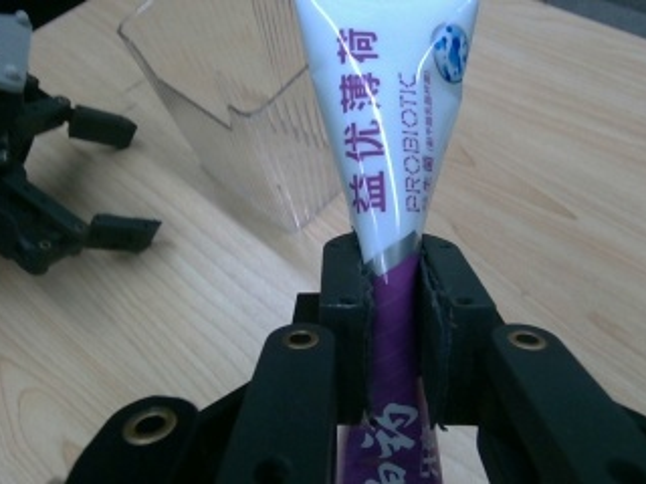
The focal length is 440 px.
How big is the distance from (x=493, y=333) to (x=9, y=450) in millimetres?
273

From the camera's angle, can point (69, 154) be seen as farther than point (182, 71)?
Yes

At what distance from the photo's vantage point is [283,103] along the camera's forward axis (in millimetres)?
196

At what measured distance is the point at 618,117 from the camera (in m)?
0.295

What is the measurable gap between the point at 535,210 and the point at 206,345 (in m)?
0.214

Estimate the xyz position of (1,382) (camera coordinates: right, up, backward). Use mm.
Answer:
(-182, -80, -259)

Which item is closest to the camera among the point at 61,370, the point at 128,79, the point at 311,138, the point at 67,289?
the point at 311,138

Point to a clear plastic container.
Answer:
(223, 111)

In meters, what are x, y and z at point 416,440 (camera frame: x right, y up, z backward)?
(0.019, -0.041, -0.089)

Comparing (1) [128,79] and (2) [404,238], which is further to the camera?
(1) [128,79]

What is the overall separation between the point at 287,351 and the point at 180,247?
239 mm

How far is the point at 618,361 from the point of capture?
216 mm

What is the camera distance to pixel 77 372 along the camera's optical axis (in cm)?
25.5

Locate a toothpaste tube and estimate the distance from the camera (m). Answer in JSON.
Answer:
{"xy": [386, 130], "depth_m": 0.085}

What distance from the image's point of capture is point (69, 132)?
1.013 feet

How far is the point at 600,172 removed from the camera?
0.275 meters

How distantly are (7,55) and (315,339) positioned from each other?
23.0cm

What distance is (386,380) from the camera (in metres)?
0.089

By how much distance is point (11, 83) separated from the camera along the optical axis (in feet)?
0.682
